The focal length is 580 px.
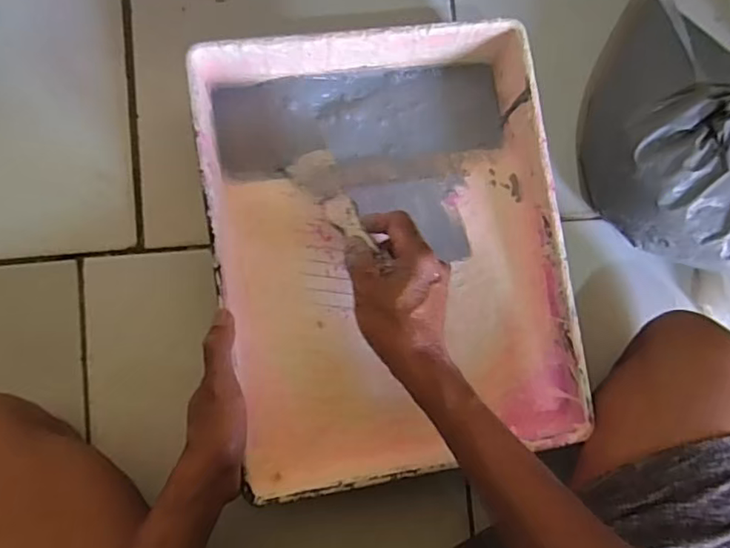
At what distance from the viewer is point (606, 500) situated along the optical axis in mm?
411

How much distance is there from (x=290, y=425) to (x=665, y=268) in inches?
15.37

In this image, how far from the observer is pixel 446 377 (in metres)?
0.36

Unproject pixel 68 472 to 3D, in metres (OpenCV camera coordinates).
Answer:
(-0.196, 0.131, 0.395)

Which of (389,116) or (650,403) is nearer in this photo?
(650,403)

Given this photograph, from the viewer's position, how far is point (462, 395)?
0.36 m

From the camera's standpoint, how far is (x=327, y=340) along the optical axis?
1.568ft

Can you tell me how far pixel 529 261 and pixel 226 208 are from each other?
0.26 meters

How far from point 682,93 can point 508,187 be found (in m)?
0.17

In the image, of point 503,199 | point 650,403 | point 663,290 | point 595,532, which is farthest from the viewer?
point 663,290

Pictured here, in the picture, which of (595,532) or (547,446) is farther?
(547,446)

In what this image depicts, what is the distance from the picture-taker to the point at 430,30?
1.544 ft

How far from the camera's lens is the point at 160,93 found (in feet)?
1.75

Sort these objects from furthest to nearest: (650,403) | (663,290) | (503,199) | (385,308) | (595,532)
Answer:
(663,290), (503,199), (650,403), (385,308), (595,532)

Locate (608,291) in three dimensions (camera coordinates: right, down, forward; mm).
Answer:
(233, 16, 542)

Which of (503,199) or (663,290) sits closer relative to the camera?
(503,199)

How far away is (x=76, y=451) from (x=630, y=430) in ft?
1.32

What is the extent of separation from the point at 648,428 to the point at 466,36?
13.51 inches

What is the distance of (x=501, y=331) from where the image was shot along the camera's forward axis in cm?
49.7

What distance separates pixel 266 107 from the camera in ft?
1.69

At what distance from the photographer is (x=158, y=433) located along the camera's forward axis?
51.7 cm

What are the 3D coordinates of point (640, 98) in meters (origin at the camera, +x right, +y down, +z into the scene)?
(0.250, -0.159, 0.511)

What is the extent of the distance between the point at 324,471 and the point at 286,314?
12.8 centimetres
